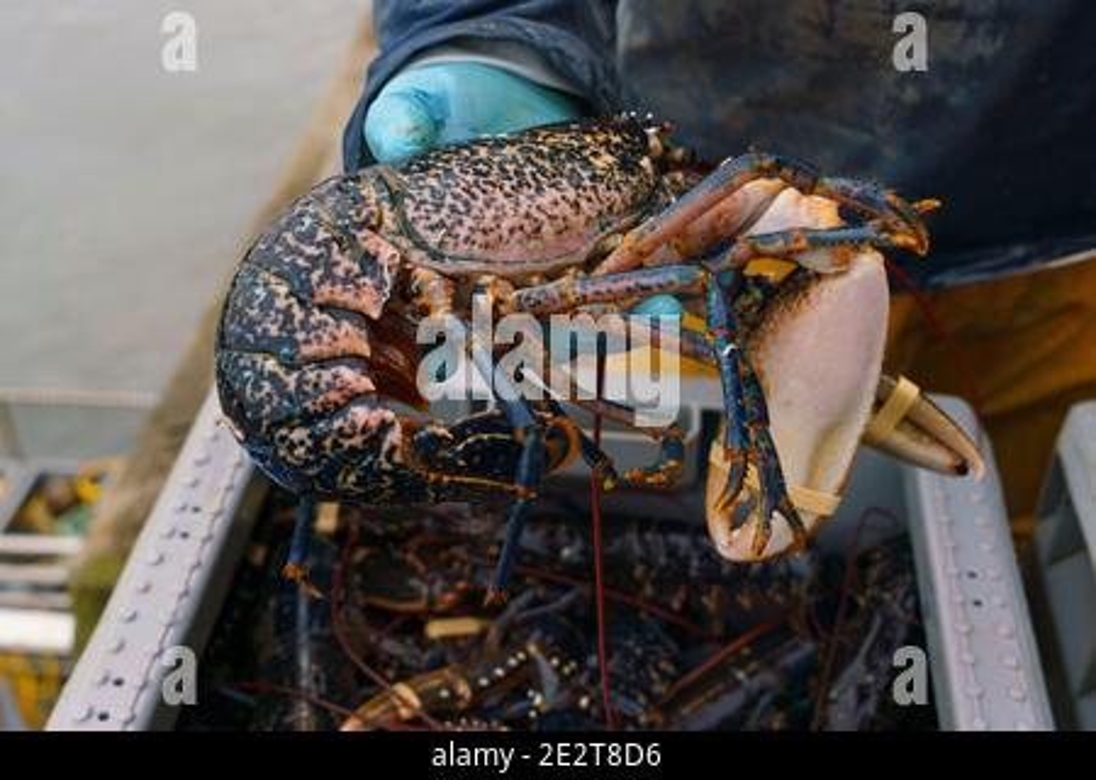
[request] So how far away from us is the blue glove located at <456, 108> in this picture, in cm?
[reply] 73.2 cm
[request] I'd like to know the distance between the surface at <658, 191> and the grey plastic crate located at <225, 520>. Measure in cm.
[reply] 27.8 cm
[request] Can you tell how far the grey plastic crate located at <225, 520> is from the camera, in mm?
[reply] 798 mm
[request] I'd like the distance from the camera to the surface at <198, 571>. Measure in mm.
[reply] 769 mm
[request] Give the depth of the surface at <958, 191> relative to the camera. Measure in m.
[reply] 0.867 m
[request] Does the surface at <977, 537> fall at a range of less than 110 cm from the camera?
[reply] Yes
